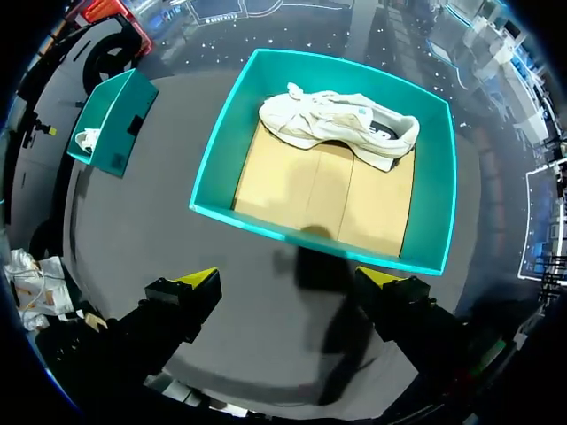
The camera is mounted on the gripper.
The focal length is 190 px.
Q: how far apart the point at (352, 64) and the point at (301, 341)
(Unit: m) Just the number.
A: 0.539
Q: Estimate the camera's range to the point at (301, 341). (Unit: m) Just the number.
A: 0.324
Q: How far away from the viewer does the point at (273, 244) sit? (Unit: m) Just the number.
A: 0.351
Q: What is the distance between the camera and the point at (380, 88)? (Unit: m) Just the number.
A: 0.261
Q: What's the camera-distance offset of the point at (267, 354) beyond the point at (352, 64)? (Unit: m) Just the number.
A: 0.092
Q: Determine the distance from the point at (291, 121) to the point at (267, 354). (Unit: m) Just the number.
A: 0.487
